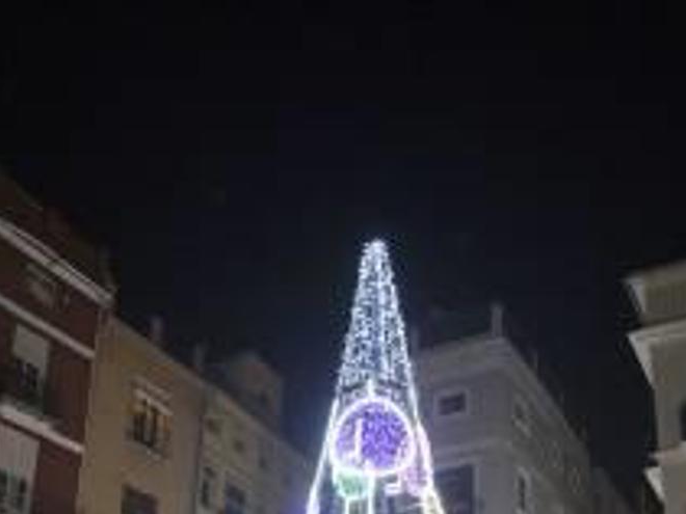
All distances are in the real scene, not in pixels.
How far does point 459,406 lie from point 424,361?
2.61 metres

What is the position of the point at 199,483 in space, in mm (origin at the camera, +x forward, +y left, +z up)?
(54400, 5486, -8637)

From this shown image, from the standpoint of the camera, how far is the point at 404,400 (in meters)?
49.6

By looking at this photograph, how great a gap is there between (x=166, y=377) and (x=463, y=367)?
13.6 metres

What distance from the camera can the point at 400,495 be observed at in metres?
48.8

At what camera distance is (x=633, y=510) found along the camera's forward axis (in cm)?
7807

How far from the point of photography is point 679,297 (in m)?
50.2

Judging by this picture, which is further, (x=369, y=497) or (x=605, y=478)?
(x=605, y=478)

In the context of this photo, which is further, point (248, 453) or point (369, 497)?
point (248, 453)

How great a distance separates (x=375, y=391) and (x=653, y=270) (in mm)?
12033

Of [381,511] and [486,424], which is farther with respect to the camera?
[486,424]

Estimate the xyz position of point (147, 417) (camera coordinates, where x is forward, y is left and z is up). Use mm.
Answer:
(52872, 7251, -5964)

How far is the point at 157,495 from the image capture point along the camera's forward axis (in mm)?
52081

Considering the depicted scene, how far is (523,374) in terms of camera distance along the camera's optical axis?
61920 mm

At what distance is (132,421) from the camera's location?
171 feet

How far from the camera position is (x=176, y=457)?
177ft

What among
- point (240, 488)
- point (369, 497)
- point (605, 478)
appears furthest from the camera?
point (605, 478)

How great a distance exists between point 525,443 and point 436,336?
20.2 feet

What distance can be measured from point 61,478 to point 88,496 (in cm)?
181

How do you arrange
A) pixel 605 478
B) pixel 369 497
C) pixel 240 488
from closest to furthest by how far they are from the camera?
pixel 369 497, pixel 240 488, pixel 605 478

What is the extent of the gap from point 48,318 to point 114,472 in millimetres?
6074

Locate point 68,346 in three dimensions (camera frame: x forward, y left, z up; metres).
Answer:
(49.42, 9.50, -3.09)

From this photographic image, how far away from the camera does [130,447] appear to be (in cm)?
5144
